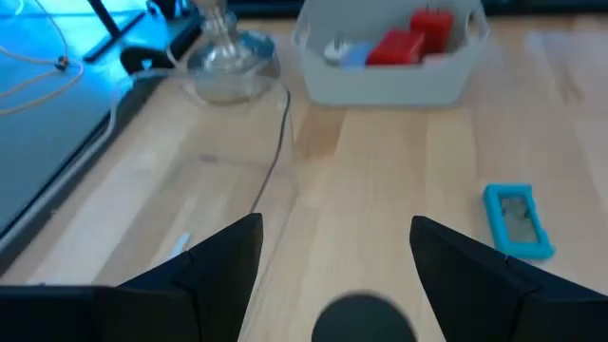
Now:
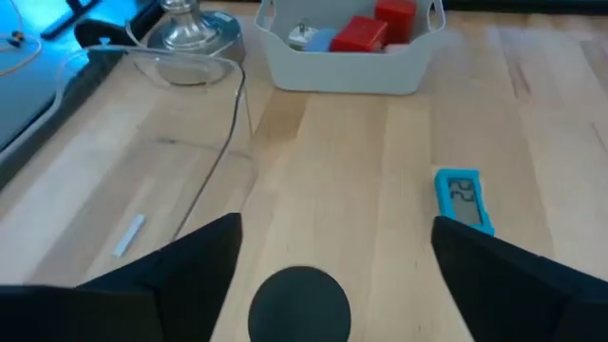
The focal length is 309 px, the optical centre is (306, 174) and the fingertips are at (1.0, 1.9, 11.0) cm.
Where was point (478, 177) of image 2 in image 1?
[531, 192]
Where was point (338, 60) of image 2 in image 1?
[375, 74]
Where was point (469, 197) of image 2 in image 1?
[523, 213]
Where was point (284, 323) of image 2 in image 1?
out of view
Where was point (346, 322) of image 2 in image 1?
out of view
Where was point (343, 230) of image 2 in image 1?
[388, 248]
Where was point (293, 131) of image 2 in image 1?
[332, 147]
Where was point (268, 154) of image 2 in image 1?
[308, 171]
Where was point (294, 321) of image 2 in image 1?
out of view
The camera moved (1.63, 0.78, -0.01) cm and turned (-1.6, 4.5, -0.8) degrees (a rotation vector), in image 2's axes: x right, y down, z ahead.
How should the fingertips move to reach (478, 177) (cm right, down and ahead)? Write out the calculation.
Match in image 1: (531, 192)
Lens distortion: small, but there's too little parallax to triangulate reliably
Depth by eye ≈ 27.3 cm
Right of the camera = (x - centre x) * depth / focal length = (478 - 306) * 27.3 / 309 = 15.2 cm
Down from the camera = (y - centre y) * depth / focal length = (177 - 174) * 27.3 / 309 = 0.3 cm
From the fingertips = (right, down, depth) - fingertips = (15.2, 0.3, 27.3) - (1.0, 1.9, 11.0) = (14.2, -1.6, 16.3) cm
If I closed now, would that point be between the fingertips? no
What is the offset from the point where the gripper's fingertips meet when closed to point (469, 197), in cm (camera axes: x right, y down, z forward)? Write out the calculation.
Match in image 1: (523, 213)
Lens distortion: small
Without the rotation = (523, 213) rotated by (1.6, -4.5, 0.8) degrees = (488, 205)
Parallax in x = 488 - 469 = 19 px
Pixels from centre = 488 - 306 = 182 px
Depth = (focal length * move right - pixels from centre * move ahead) / parallax = (309 * 1.63 - 182 * (-0.01)) / 19 = (503.67 - (-1.82)) / 19 = 505.49 / 19 = 26.6 cm
Right of the camera ≈ 14.2 cm
Down from the camera ≈ 2.0 cm
From the fingertips = (right, down, depth) - fingertips = (14.2, 2.0, 26.6) - (1.0, 1.9, 11.0) = (13.2, 0.1, 15.6) cm
If I closed now, would that point be between the fingertips? no
